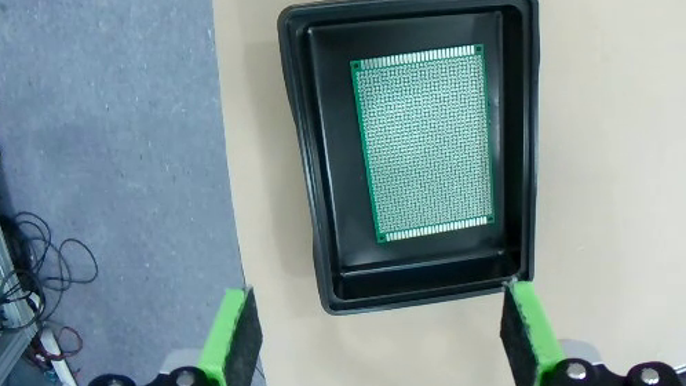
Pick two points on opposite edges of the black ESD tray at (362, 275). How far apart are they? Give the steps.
True size: about 13.0 cm
Edges: (304, 161), (535, 135)
Apparent size = sqrt((535 - 304)^2 + (161 - 135)^2) = 232 px
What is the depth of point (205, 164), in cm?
119.1
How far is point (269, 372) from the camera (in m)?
0.349
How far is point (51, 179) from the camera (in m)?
1.148
